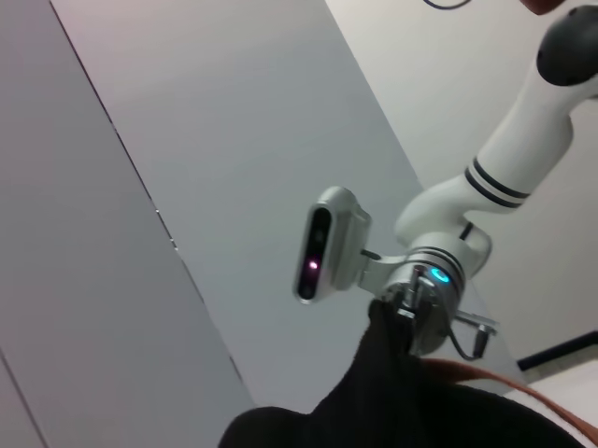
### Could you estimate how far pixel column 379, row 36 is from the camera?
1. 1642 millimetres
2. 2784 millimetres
1. 1642 millimetres

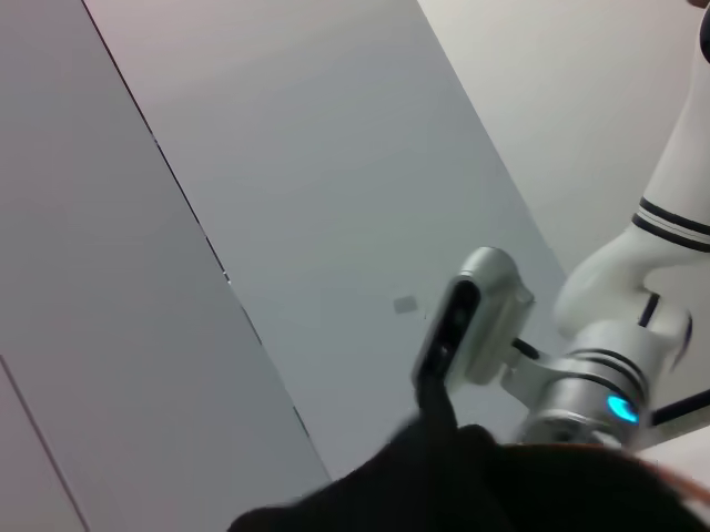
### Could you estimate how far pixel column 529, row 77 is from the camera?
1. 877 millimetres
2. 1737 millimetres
2. 1737 millimetres

